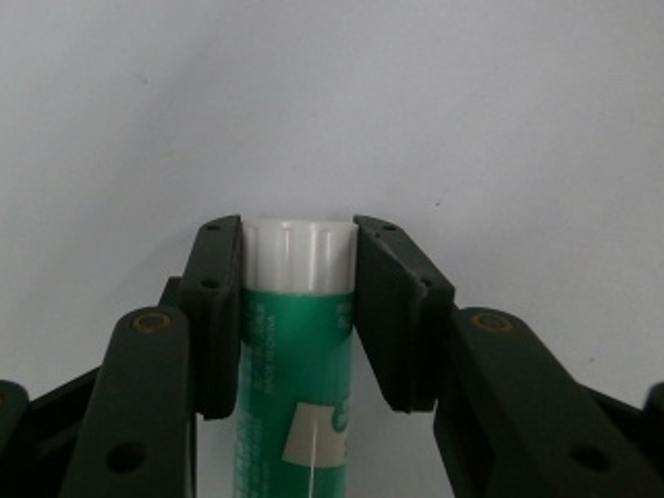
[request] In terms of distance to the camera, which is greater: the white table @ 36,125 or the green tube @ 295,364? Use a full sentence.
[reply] In terms of distance to the camera, between the white table @ 36,125 and the green tube @ 295,364 the larger belongs to the white table.
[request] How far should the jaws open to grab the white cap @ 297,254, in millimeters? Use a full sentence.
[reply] A grasp on the white cap @ 297,254 requires a jaw opening of about 13 millimeters.
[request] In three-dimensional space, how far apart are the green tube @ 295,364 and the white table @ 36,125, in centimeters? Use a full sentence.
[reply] The segment joining the green tube @ 295,364 and the white table @ 36,125 has a length of 8.8 centimeters.
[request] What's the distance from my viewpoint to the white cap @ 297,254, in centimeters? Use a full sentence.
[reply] The white cap @ 297,254 has a depth from the camera of 8.2 centimeters.
